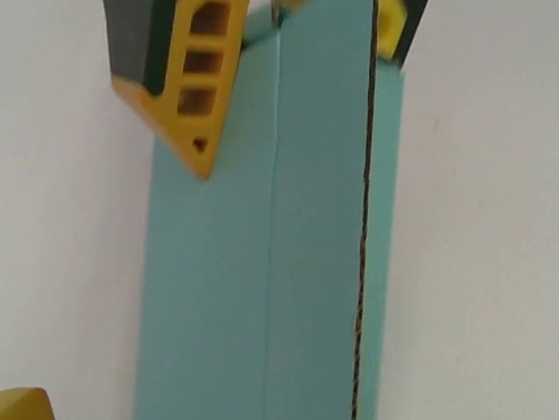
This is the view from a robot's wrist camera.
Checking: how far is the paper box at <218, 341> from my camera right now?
5.9 inches.
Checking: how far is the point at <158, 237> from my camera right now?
7.6 inches.
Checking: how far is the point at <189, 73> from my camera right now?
5.6 inches.
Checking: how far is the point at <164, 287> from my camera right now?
7.3 inches.
